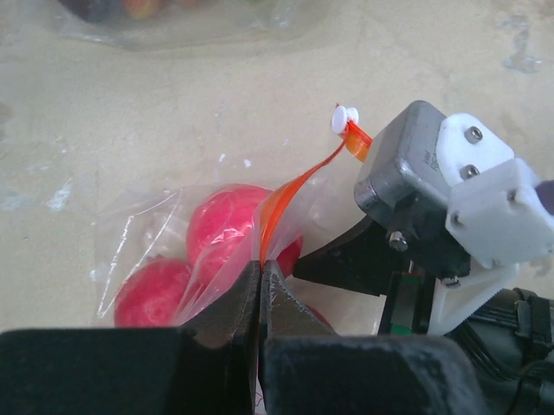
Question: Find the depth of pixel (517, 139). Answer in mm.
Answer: 307 mm

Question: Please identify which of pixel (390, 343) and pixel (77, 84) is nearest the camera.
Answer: Pixel (390, 343)

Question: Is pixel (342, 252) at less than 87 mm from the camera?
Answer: No

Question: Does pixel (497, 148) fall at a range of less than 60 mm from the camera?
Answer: No

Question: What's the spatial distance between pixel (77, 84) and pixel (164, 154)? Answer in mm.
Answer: 92 mm

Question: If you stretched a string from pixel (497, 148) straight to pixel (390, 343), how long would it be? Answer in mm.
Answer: 104 mm

